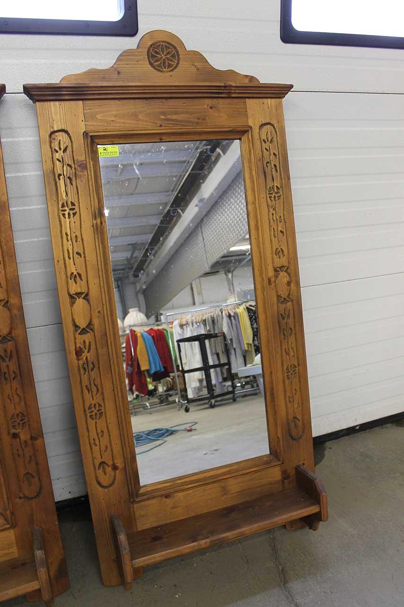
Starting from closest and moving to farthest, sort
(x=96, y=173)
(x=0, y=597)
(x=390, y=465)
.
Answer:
1. (x=0, y=597)
2. (x=96, y=173)
3. (x=390, y=465)

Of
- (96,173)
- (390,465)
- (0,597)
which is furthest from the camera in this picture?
(390,465)

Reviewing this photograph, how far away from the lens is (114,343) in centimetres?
199

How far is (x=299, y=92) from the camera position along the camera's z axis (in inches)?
102

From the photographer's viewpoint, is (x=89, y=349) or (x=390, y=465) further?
(x=390, y=465)

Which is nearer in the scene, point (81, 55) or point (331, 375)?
point (81, 55)

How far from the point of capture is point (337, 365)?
281cm

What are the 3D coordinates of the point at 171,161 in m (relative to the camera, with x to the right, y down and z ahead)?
(-0.14, -0.64, 2.11)

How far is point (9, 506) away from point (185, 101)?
1.84m

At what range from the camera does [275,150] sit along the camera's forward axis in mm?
2174

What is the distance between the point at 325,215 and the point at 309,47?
3.01ft

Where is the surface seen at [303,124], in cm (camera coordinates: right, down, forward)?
(57, -100, 263)

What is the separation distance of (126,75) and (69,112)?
0.99ft

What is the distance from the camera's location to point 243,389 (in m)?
2.23

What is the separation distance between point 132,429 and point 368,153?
206 centimetres

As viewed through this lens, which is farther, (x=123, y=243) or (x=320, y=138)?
(x=320, y=138)

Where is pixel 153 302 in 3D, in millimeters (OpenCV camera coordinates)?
(-214, -3, 2070)

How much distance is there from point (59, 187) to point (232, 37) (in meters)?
1.27

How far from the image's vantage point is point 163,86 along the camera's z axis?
2.00 meters

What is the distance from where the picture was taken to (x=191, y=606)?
69.2 inches

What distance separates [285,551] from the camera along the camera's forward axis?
6.57ft

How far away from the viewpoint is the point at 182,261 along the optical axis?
217cm

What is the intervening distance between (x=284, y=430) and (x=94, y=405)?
895 mm
